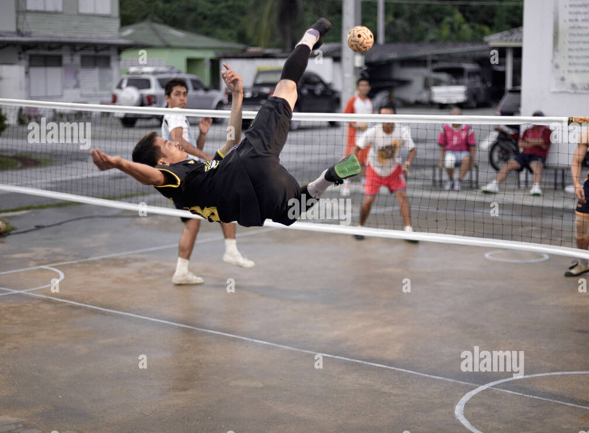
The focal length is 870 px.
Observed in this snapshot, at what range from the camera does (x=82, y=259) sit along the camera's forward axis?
37.8 ft

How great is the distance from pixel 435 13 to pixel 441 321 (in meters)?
58.6

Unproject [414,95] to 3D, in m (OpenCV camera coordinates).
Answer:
(7.30, -7.33, 52.72)

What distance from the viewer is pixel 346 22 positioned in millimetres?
19585

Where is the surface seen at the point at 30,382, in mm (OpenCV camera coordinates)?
(-2086, 1313, 6900)

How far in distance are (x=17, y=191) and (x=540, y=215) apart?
8373 mm

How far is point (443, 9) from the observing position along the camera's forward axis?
6385 centimetres

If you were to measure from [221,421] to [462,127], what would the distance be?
43.0 ft

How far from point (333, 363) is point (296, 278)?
126 inches

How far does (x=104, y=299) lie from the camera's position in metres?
9.47

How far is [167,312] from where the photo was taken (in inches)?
351

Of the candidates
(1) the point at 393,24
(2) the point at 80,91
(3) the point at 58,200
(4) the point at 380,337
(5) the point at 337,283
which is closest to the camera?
(4) the point at 380,337

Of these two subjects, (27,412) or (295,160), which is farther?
(295,160)

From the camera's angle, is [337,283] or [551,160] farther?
[551,160]

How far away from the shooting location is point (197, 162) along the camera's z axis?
669 centimetres

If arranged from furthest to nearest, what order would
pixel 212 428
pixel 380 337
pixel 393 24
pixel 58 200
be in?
pixel 393 24
pixel 58 200
pixel 380 337
pixel 212 428

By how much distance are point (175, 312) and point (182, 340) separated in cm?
97

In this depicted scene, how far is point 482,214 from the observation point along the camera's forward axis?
14623 mm

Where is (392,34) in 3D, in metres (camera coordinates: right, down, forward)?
(7.27, -13.44, 64.16)

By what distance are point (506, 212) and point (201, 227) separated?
208 inches

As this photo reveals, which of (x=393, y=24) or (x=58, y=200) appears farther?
(x=393, y=24)

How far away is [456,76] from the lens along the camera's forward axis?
4962 cm

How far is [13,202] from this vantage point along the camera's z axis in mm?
16593
